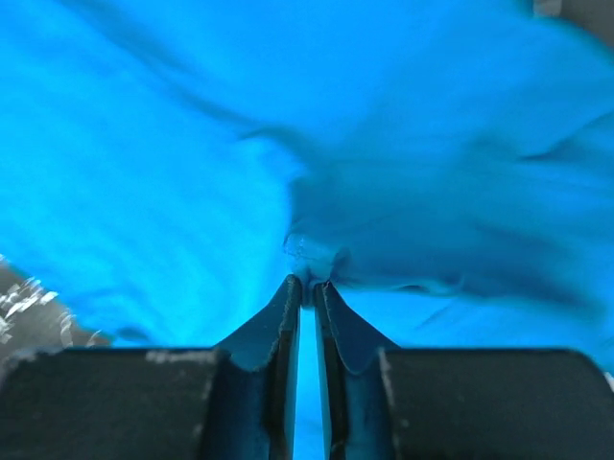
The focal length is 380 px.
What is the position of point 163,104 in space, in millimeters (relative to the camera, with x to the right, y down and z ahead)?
(-75, -65, 189)

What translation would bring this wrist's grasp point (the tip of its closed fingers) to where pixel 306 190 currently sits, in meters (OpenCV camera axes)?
(0.000, -0.042, 0.044)

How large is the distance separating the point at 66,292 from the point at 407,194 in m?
0.244

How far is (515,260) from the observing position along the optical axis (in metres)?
0.188

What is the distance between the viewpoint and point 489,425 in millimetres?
30

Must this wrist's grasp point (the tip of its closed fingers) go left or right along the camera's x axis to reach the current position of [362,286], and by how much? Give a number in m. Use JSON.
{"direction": "right", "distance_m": 0.030}

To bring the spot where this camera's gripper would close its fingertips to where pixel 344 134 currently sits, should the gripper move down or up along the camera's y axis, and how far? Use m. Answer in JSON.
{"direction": "up", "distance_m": 0.066}

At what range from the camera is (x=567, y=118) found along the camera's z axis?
15.2cm

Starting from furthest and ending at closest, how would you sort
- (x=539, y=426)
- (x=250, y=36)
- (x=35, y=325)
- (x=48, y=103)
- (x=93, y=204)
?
(x=35, y=325) → (x=93, y=204) → (x=48, y=103) → (x=250, y=36) → (x=539, y=426)

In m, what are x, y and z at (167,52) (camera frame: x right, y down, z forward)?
(-0.068, -0.086, 0.176)

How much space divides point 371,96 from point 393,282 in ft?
0.316

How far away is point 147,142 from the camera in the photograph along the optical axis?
0.200m

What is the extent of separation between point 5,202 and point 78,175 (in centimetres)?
6.4

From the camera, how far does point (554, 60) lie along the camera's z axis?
0.476ft

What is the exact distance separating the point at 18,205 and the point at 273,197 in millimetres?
172

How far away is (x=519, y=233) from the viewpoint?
0.183 m

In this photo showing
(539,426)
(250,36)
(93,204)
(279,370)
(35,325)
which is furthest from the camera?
(35,325)

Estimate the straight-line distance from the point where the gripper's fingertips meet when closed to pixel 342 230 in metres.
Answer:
0.058

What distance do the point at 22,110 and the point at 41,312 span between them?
0.521 feet

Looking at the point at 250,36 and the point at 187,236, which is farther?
the point at 187,236

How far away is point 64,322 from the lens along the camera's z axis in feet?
0.936

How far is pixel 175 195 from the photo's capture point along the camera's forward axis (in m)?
0.213

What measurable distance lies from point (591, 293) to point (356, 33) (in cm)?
17.0

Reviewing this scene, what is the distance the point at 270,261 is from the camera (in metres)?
0.220

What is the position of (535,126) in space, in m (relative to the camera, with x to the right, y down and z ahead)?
(0.094, -0.045, 0.156)

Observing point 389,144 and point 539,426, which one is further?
point 389,144

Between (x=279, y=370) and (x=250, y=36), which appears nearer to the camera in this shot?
(x=279, y=370)
